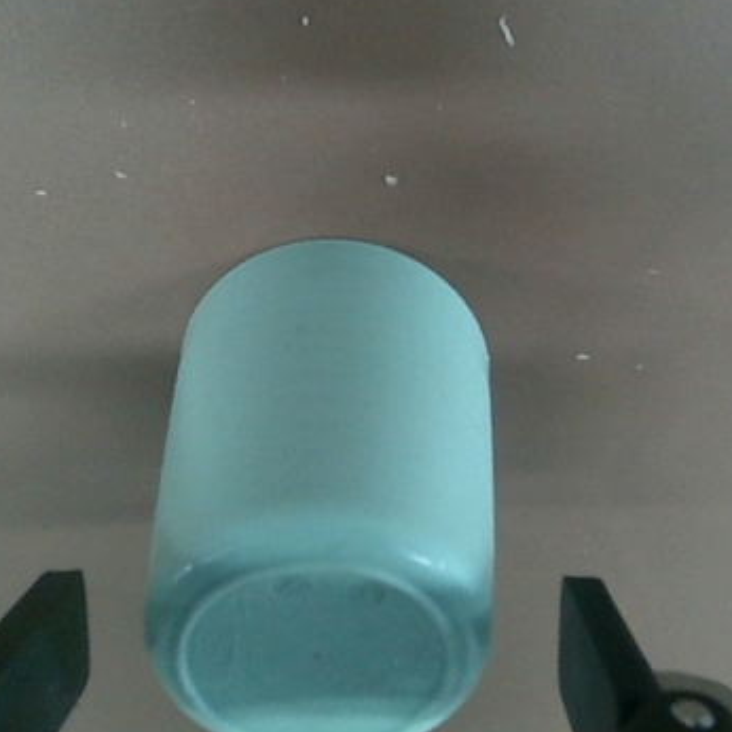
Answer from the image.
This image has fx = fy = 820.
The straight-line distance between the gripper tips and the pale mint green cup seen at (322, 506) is 51 millimeters.
